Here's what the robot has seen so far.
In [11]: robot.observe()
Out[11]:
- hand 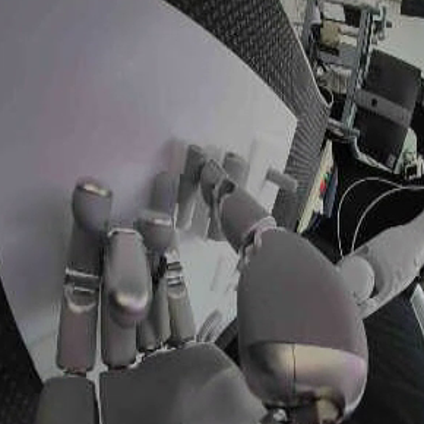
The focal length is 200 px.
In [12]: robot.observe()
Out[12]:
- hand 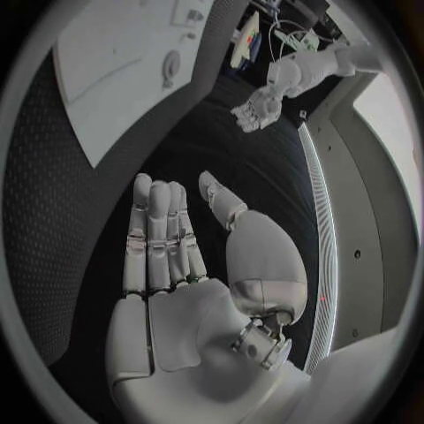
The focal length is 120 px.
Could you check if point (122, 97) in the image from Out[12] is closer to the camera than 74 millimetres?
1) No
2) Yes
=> 1)
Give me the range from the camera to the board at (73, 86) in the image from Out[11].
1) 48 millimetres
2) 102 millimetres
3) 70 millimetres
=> 3)
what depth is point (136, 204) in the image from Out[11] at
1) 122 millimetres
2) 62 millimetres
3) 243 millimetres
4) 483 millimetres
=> 1)
